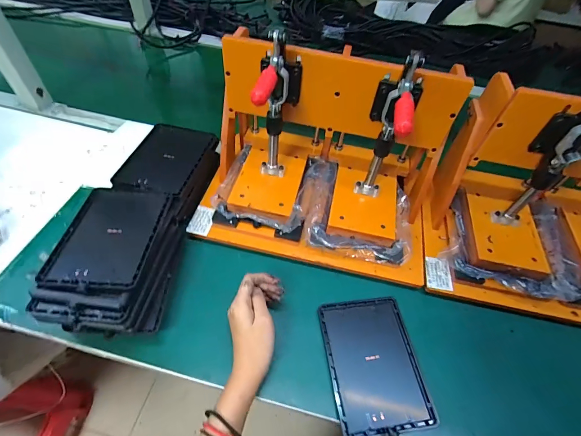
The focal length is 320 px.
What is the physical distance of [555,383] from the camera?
0.443 meters

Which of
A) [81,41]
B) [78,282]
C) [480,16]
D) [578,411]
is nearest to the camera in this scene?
[78,282]

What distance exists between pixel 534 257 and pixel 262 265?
41.0 cm

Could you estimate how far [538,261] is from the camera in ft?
1.528

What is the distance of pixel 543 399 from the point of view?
44.6 centimetres

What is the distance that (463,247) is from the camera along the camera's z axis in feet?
1.611

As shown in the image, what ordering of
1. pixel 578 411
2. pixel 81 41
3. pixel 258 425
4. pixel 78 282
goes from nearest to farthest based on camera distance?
pixel 78 282 → pixel 578 411 → pixel 81 41 → pixel 258 425

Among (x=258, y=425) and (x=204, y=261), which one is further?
(x=258, y=425)

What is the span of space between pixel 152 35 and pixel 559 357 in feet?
3.933

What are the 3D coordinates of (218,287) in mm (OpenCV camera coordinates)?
(-115, 110, 506)

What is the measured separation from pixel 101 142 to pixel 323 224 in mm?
484

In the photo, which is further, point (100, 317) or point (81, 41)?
point (81, 41)

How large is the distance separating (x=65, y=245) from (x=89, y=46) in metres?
0.672

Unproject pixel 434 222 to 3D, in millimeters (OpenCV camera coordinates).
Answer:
(248, 8, 547)

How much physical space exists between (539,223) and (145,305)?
61.3 centimetres

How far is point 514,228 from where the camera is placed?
496mm

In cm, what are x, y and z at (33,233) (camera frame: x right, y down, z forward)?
(-41.6, 2.4, 51.6)

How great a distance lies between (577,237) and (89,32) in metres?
1.128

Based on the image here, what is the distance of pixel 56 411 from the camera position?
2.990ft

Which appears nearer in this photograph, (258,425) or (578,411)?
(578,411)

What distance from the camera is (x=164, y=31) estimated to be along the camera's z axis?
957 mm

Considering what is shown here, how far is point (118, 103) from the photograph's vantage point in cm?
90.6

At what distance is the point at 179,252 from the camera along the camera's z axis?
0.491 meters
